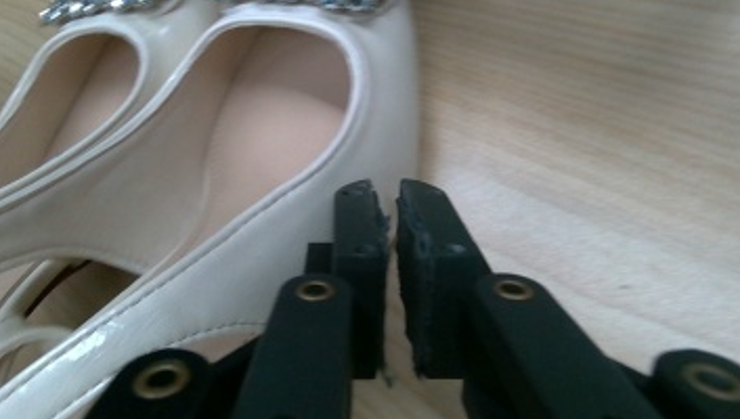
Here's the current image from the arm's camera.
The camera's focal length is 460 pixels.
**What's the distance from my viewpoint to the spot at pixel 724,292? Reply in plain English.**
The spot at pixel 724,292 sits 11.1cm from the camera.

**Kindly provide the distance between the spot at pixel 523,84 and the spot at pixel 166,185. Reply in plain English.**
From the spot at pixel 523,84 to the spot at pixel 166,185 it is 11.4cm.

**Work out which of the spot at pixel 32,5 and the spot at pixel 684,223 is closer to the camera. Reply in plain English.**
Between the spot at pixel 32,5 and the spot at pixel 684,223, the one more in the foreground is the spot at pixel 684,223.

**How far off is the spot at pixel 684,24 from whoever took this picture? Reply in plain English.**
Relative to the camera, the spot at pixel 684,24 sits at a depth of 13.4cm.

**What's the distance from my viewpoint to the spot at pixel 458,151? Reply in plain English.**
The distance between the lens and the spot at pixel 458,151 is 14.1cm.

